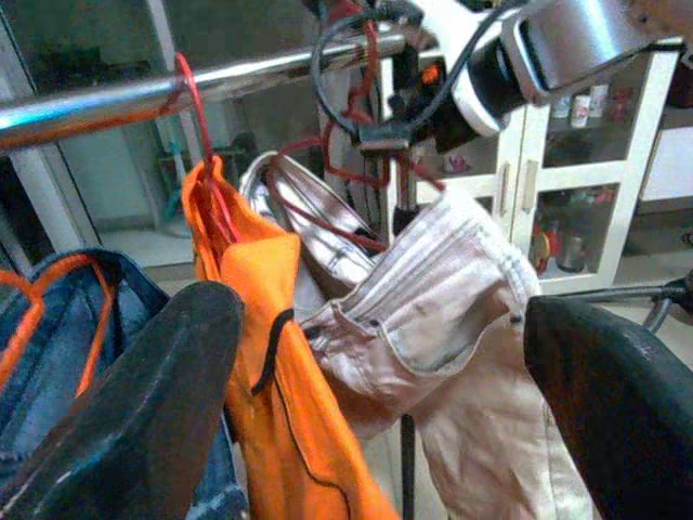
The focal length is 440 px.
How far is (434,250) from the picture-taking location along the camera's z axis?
0.320m

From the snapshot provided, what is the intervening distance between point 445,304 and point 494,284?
0.039 m

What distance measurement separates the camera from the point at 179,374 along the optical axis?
0.067m

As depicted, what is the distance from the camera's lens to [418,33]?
0.308 meters

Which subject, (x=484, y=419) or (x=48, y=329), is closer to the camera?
(x=48, y=329)

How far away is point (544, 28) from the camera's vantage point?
24.1cm

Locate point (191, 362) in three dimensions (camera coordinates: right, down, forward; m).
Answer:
(-0.026, 0.017, 0.071)

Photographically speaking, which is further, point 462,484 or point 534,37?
point 462,484

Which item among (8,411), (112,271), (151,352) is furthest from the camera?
(112,271)

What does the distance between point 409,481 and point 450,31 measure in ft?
2.191

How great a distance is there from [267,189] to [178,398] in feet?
1.530

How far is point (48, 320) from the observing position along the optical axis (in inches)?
10.00

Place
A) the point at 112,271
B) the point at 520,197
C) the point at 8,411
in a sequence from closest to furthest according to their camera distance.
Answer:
the point at 8,411, the point at 112,271, the point at 520,197

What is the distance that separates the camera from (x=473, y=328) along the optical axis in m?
0.337

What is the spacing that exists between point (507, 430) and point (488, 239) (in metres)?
0.157

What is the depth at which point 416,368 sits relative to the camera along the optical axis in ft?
1.162

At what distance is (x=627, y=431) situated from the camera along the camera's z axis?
6.7 cm

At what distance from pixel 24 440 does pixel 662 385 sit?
0.850 ft

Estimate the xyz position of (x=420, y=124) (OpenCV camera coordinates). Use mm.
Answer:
(44, -90, 287)

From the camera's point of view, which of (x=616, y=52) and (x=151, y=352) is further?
(x=616, y=52)

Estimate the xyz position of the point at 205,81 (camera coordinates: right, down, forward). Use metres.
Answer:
(-0.081, -0.099, 0.240)

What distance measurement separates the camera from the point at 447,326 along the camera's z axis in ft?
1.096

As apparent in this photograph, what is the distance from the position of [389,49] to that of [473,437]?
0.331 meters
